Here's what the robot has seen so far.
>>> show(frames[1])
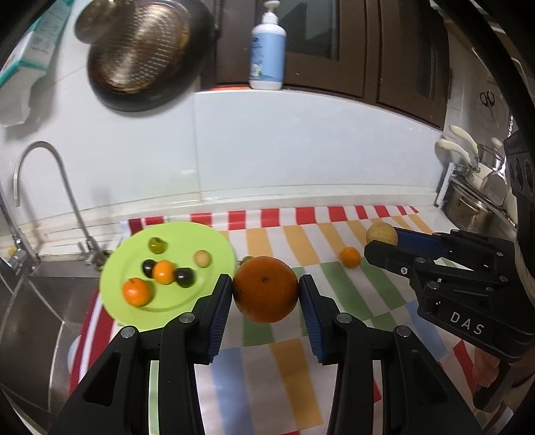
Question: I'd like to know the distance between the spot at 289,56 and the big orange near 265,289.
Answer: 43.5cm

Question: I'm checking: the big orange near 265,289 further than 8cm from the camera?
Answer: yes

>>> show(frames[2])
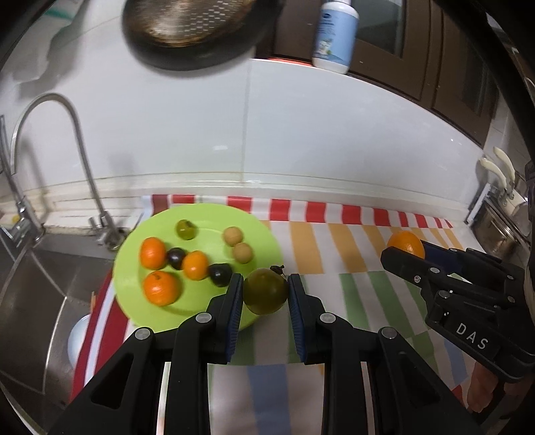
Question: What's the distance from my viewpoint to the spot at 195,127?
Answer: 27.3cm

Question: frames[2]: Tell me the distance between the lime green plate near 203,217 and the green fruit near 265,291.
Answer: 23.1cm

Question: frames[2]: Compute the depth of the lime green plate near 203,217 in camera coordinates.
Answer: 31.0cm

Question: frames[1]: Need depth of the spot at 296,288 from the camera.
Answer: 11.4cm

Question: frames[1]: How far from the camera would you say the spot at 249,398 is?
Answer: 15.4cm

